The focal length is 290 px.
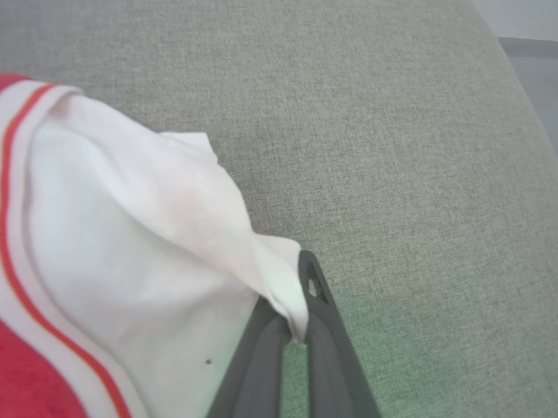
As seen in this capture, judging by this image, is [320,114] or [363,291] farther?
[320,114]

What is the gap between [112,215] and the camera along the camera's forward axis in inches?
4.37

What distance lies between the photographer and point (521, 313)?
5.29 inches

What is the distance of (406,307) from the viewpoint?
0.13 meters

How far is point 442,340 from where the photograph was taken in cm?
12.5

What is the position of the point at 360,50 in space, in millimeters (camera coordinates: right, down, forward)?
(55, -106, 197)

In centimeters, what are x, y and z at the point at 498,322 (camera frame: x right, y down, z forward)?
(10.9, 5.6, 13.1)

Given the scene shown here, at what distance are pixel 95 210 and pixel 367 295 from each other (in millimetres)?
120

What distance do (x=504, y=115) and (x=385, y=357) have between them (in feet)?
0.60

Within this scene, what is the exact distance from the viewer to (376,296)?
5.12 inches

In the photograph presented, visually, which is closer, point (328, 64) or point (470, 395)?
point (470, 395)

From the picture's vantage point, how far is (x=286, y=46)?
0.19 metres

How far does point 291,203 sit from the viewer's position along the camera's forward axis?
14.4cm

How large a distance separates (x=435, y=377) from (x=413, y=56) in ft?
0.66

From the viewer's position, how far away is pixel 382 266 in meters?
0.14

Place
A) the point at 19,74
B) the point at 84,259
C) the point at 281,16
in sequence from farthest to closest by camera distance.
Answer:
1. the point at 281,16
2. the point at 19,74
3. the point at 84,259

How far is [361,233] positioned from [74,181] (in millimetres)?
127
